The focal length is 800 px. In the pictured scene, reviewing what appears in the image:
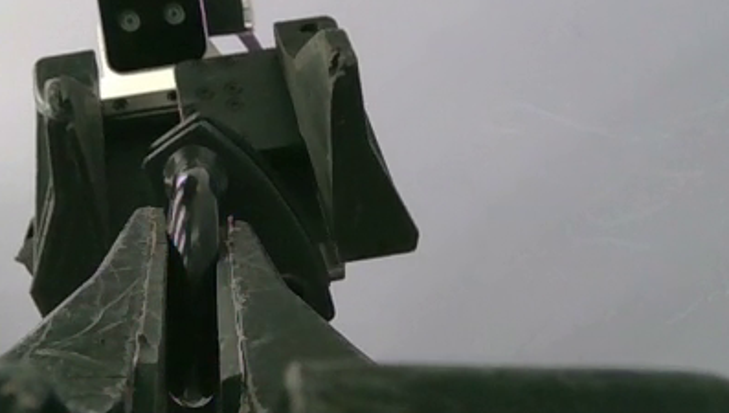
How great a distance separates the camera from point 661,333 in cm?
72.7

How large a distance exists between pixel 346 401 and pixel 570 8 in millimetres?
695

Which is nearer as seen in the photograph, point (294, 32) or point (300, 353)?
point (300, 353)

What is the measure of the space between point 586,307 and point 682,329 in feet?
0.258

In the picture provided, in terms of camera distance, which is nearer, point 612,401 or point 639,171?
point 612,401

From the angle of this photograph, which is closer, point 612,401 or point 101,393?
point 612,401

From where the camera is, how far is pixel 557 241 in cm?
71.3

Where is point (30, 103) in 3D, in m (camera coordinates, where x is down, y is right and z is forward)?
(-0.091, -0.296, 0.663)

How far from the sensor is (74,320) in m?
0.092

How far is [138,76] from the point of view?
0.296m

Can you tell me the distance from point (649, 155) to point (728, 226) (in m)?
0.086

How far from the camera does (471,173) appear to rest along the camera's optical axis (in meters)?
0.702

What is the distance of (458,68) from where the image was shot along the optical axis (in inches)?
27.21

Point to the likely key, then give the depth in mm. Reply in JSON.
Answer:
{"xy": [191, 226], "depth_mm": 140}

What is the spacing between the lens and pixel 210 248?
136 mm

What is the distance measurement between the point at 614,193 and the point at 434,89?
0.172 metres

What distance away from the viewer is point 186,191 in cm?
14.8

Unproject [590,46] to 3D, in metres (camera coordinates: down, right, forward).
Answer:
(-0.134, 0.183, 0.697)
